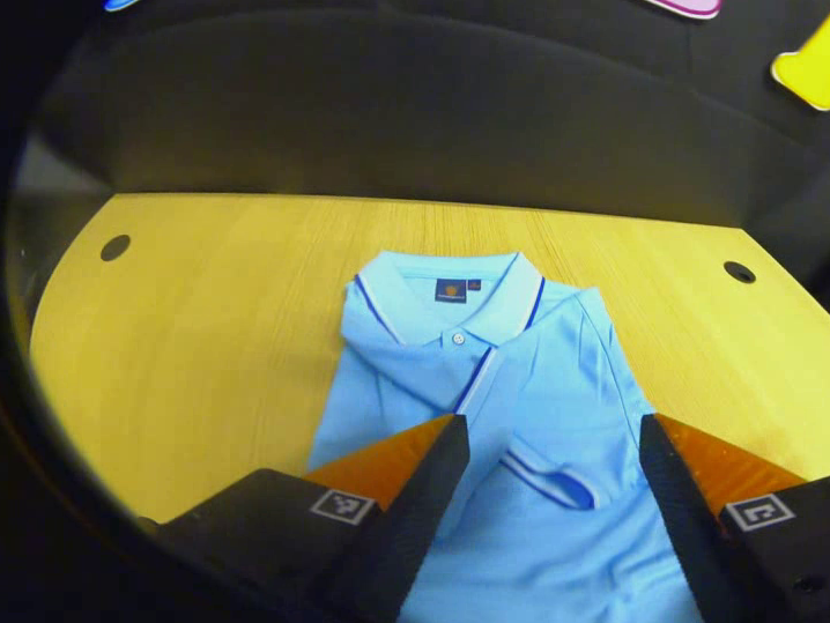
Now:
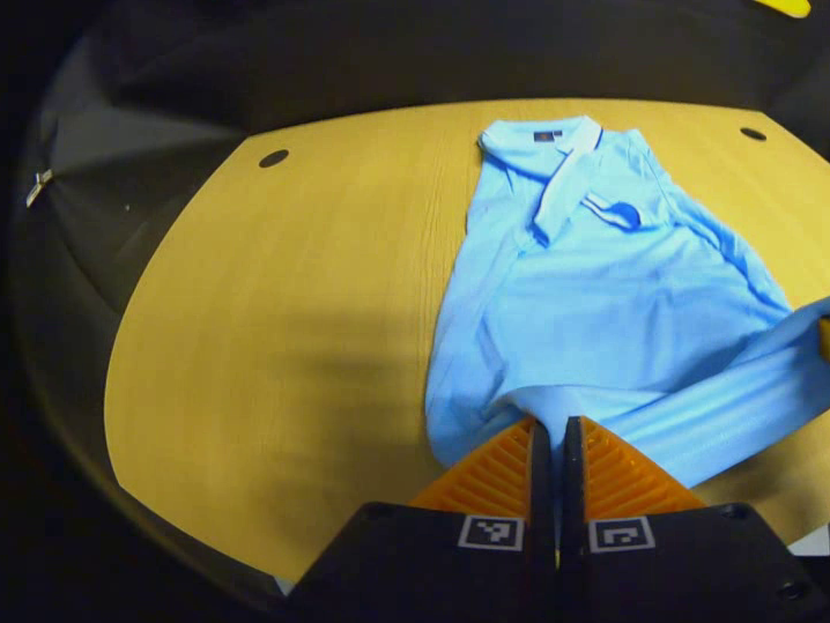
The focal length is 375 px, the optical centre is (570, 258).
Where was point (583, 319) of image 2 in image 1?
out of view
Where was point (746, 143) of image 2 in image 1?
[729, 287]
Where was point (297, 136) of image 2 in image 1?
[148, 216]
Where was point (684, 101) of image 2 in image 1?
[656, 216]
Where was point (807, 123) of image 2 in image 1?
[789, 242]
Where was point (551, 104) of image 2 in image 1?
[475, 217]
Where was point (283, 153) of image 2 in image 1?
[126, 241]
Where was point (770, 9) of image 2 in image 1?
[794, 98]
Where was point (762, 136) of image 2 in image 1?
[750, 276]
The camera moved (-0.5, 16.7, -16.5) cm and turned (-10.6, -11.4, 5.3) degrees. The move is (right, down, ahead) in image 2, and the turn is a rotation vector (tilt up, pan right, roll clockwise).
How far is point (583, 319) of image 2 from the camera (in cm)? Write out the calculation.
In image 1: out of view, so can't triangulate
Depth ≈ 27.2 cm
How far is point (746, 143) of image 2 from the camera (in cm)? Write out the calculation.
In image 1: (729, 287)
Lens distortion: too large to triangulate
Depth ≈ 55.5 cm
